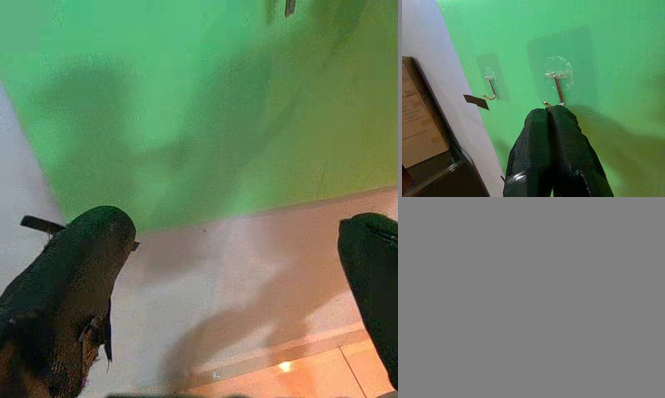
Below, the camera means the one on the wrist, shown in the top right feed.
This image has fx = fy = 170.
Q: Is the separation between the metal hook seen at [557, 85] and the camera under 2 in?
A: No.
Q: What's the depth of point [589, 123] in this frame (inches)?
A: 4.4 in.
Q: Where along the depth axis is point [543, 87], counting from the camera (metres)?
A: 0.132 m.
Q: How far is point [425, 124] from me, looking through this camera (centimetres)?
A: 62.0 cm.
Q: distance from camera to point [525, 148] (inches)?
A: 2.5 in.
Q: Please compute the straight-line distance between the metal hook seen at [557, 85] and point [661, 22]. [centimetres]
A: 6.5 cm.
